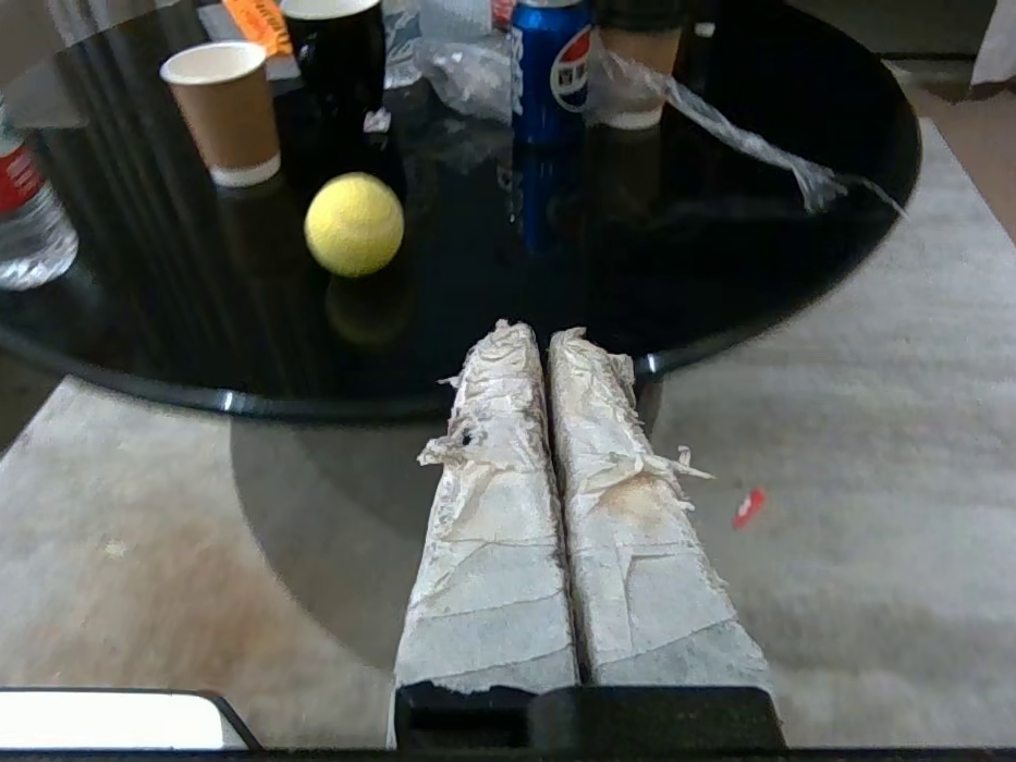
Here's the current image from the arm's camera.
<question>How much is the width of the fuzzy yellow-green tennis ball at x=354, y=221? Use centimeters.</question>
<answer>Approximately 6.8 centimeters.</answer>
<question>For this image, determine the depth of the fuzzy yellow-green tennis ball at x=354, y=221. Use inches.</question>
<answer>Somewhere near 18.0 inches.</answer>
